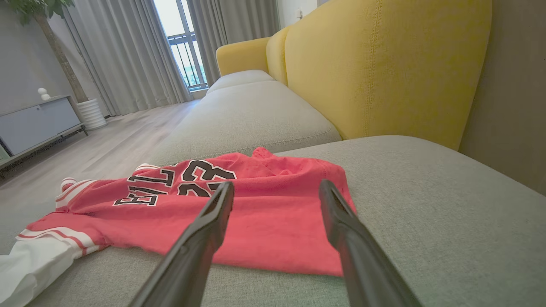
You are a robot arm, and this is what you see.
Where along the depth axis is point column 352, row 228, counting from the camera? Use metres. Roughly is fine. 0.08 m.
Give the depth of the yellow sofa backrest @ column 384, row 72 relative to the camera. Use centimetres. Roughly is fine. 46 cm.
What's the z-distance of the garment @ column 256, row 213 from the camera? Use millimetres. 240 mm.
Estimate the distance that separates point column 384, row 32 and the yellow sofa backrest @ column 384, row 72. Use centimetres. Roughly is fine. 8 cm.
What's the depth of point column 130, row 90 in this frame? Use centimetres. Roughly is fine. 333 cm.
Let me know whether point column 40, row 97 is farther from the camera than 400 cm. No.
